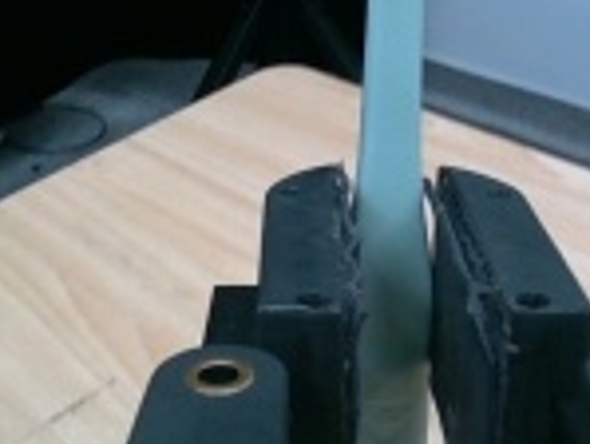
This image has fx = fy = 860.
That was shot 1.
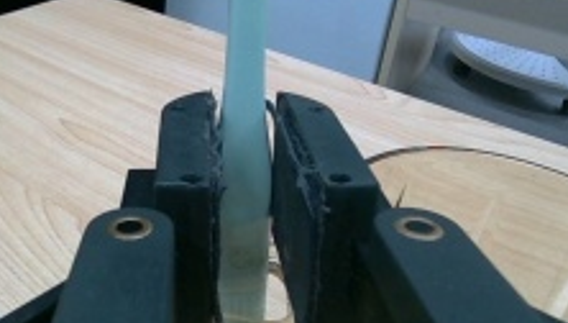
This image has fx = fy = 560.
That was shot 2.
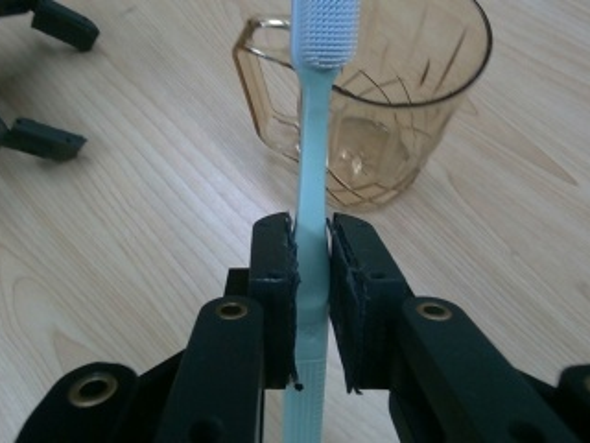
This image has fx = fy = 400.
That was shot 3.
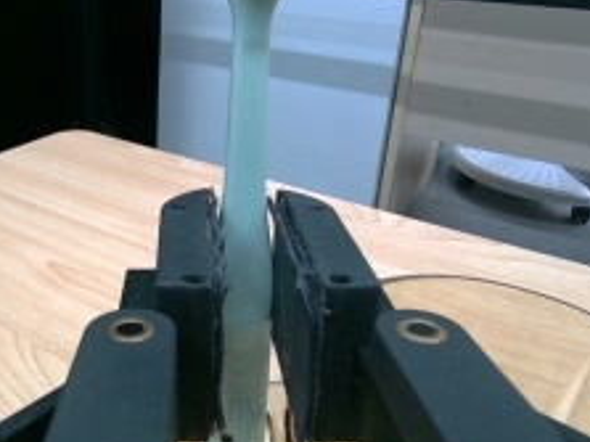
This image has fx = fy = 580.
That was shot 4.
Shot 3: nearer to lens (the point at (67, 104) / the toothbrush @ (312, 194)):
toothbrush @ (312, 194)
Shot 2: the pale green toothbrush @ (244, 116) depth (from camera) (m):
0.101
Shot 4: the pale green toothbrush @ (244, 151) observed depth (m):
0.104
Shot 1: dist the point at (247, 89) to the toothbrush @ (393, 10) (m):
0.452
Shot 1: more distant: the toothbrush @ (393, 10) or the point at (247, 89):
point at (247, 89)
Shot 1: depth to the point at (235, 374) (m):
0.074
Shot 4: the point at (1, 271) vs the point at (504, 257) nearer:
point at (1, 271)
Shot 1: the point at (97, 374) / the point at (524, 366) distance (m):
0.290
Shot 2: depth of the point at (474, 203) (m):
0.147
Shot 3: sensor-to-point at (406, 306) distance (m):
0.074
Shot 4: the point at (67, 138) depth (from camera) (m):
0.484
